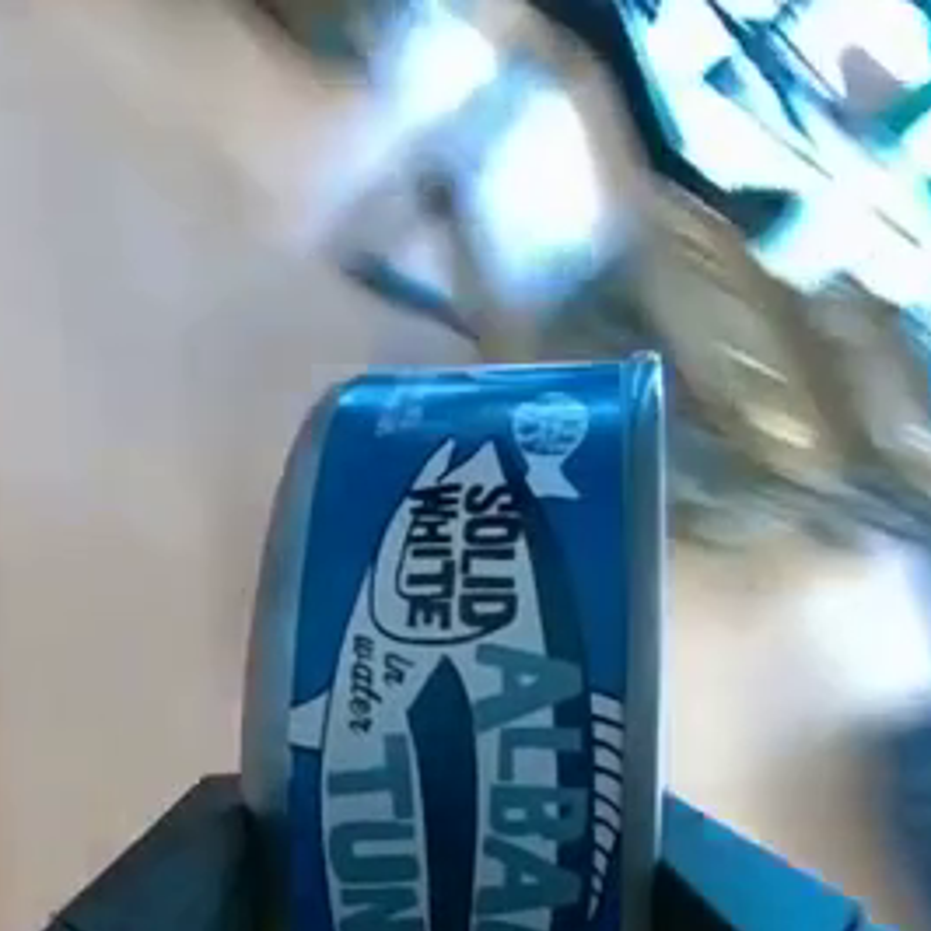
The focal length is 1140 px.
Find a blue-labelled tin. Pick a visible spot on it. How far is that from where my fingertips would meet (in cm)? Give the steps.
Where the fingertips would meet: at (446, 828), depth ~ 10.9 cm
Blue-labelled tin: at (456, 645), depth ~ 8.9 cm
Forward = object depth - fingertip depth = 8.9 - 10.9 = -2.0 cm
Right of the fingertips ~ -0.1 cm
Down from the fingertips ~ -1.8 cm
Distance = sqrt(forward**2 + right**2 + down**2) = sqrt((-2.0)**2 + (-0.1)**2 + (-1.8)**2) = 2.7 cm
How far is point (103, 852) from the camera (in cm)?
19.8
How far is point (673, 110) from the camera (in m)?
0.51
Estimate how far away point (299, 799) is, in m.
0.09
